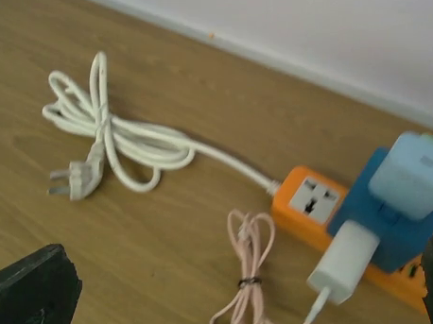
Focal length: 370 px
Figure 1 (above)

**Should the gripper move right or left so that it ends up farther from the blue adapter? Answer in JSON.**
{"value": "left"}

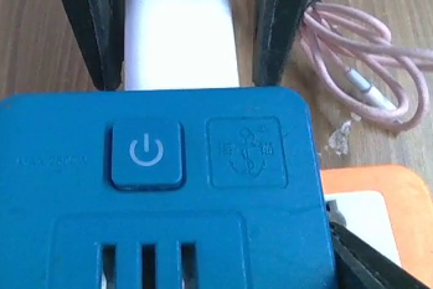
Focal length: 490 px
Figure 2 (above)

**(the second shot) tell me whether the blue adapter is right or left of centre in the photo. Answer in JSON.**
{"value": "left"}

